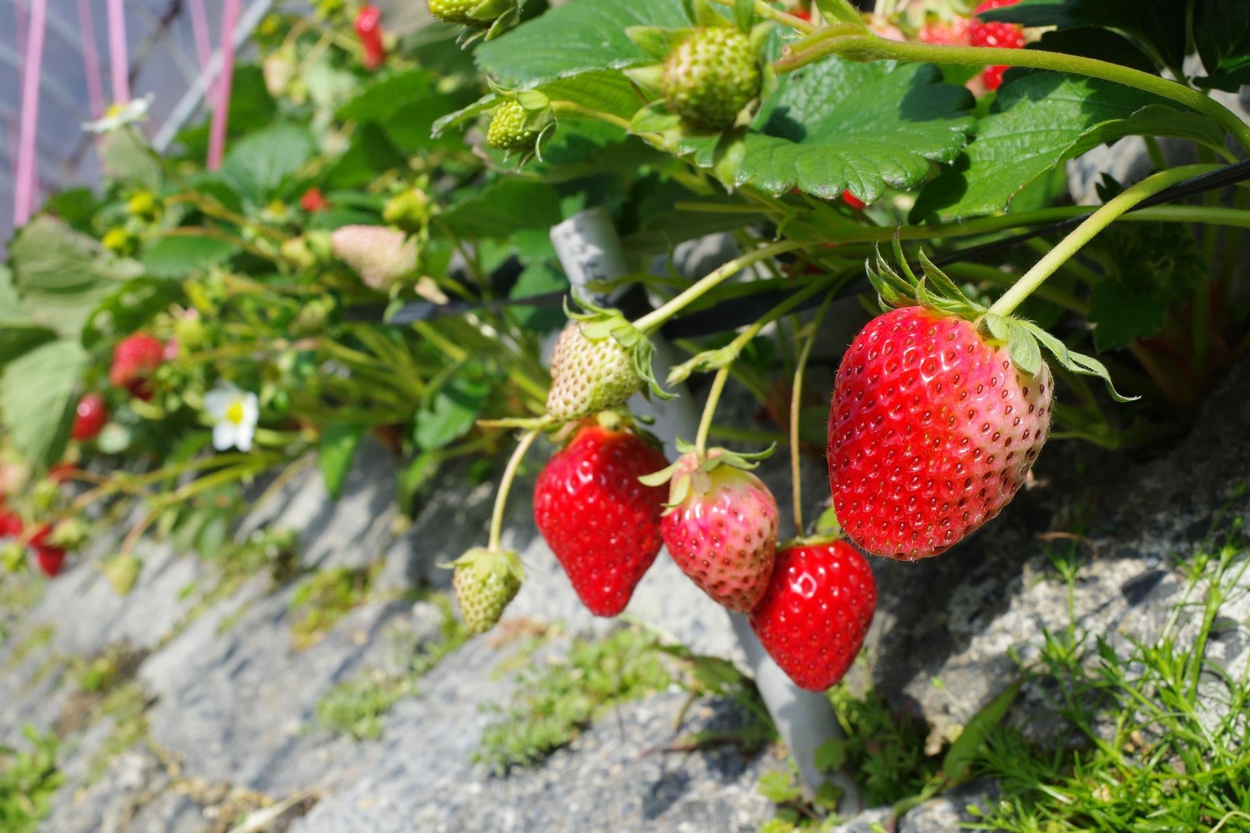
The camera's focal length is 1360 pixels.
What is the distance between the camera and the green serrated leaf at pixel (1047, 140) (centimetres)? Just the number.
28.7
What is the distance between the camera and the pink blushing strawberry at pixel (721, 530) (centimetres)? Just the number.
29.7
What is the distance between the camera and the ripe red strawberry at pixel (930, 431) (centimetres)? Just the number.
25.2
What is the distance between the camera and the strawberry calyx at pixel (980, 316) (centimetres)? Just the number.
24.9
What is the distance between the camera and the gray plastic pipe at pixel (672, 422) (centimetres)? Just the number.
36.3
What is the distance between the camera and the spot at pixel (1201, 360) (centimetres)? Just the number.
39.4
